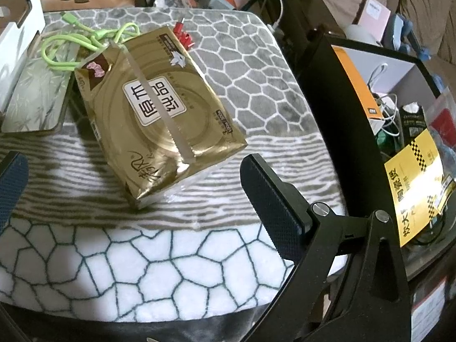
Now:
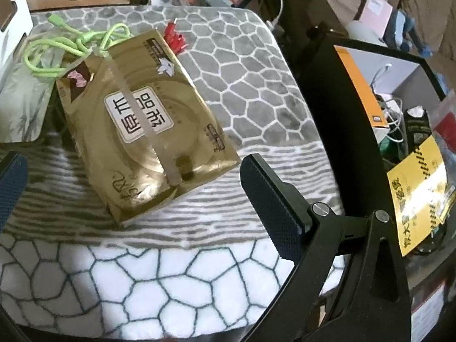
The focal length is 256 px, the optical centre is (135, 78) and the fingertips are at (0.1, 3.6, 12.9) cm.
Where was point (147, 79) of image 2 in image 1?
[161, 69]
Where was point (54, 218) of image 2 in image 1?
[69, 202]
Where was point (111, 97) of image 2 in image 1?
[129, 85]
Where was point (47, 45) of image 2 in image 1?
[63, 40]
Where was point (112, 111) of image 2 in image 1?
[130, 97]
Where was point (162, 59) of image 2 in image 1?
[174, 53]
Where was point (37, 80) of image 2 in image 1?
[53, 74]
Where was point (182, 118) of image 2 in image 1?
[194, 104]
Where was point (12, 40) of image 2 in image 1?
[27, 37]
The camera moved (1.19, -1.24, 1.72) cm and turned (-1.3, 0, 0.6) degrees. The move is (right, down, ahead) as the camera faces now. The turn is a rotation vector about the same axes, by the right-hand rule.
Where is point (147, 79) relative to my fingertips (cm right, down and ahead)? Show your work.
In image 1: (161, 69)
Lens distortion: small
Without the rotation = (161, 69) rotated by (1.3, 0, -0.6) degrees = (161, 63)
Parallax in y = 63 − 79 = -16 px
Pixels from centre = 63 − 78 = -15 px
Depth = (focal length × move down − pixels from centre × move ahead) / parallax = (256 × (-1.24) − (-15) × 1.72) / (-16) = (-317.44 − (-25.8)) / (-16) = -291.64 / (-16) = 18.2 cm
Right of the camera = (x − centre x) × depth / focal length = (147 − 135) × 18.2 / 256 = 0.9 cm
Down from the camera = (y − centre y) × depth / focal length = (79 − 78) × 18.2 / 256 = 0.1 cm
From the fingertips = (right, down, depth) − fingertips = (0.9, 0.1, 18.2) − (0.1, 3.6, 12.9) = (0.8, -3.5, 5.3) cm
Would the fingertips close on that exact spot? no
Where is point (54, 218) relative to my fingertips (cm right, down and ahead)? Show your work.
In image 1: (69, 202)
Lens distortion: too large to triangulate
Estimated depth ≈ 17.9 cm
Right of the camera ≈ -6.6 cm
Down from the camera ≈ 11.3 cm
From the fingertips = (right, down, depth) − fingertips = (-6.6, 11.3, 17.9) − (0.1, 3.6, 12.9) = (-6.7, 7.7, 5.0) cm
Would the fingertips close on that exact spot? no
